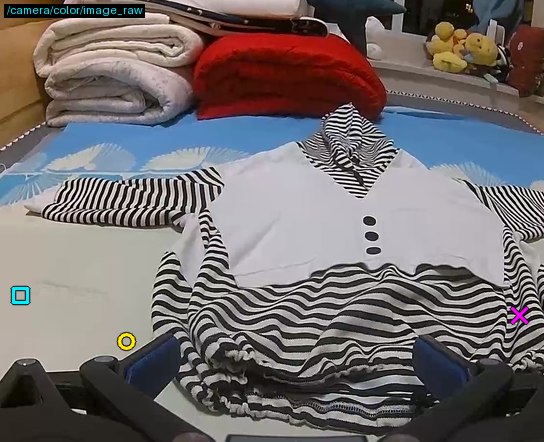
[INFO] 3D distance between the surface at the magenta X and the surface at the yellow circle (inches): 18
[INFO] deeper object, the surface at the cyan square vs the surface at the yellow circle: surface at the cyan square
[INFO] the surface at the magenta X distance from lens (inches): 13
